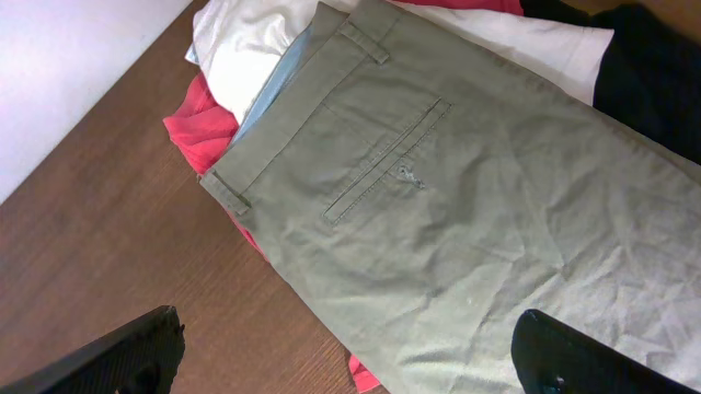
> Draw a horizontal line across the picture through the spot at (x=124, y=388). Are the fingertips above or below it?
above
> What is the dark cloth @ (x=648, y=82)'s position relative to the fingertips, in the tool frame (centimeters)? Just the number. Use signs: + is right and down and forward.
+23.2, -3.8, +21.4
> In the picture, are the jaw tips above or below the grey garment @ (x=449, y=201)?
below
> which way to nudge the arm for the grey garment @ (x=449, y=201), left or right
right
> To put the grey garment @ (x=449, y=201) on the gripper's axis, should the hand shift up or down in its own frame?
down
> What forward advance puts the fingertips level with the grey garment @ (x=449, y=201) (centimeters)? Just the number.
17.0
